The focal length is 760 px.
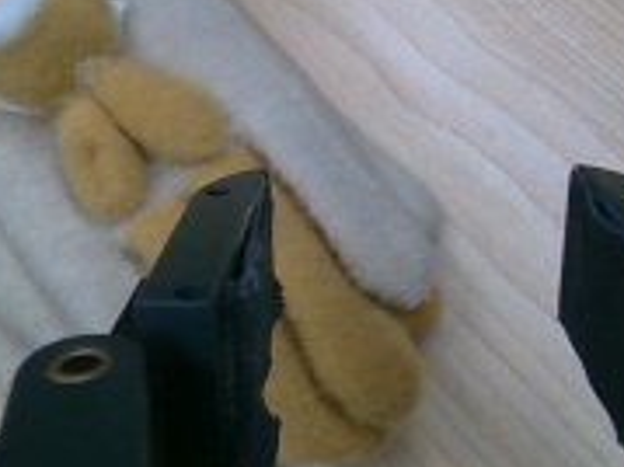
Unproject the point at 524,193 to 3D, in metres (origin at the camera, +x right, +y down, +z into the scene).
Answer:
(0.053, -0.010, 0.185)

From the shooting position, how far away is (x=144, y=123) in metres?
0.16

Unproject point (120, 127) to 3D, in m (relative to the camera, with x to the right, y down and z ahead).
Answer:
(-0.041, -0.023, 0.164)

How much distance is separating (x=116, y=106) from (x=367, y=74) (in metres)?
0.07

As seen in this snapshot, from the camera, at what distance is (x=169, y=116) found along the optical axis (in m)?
0.16

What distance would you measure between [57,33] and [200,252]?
9.8 centimetres

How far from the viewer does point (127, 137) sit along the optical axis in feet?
0.54

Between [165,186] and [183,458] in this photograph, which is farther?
[165,186]

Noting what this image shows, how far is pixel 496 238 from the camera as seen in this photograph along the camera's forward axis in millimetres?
182

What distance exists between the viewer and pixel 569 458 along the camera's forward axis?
163 mm

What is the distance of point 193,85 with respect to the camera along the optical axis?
169 millimetres

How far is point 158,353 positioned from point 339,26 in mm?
155

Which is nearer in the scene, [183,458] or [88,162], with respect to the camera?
[183,458]

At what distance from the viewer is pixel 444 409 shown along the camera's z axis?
0.17 m

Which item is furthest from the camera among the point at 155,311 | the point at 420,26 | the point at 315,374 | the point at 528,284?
the point at 420,26

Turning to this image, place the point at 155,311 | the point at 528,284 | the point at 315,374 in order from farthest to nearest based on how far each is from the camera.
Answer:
the point at 528,284 > the point at 315,374 > the point at 155,311

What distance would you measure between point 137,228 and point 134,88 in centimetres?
3.0

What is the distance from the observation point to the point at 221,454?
7.5 centimetres

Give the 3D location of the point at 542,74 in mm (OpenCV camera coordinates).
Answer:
(62, -42, 197)

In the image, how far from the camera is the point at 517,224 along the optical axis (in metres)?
0.18

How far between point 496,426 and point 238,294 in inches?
4.18

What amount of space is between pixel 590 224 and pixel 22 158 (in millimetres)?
123

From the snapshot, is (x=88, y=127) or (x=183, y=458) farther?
(x=88, y=127)
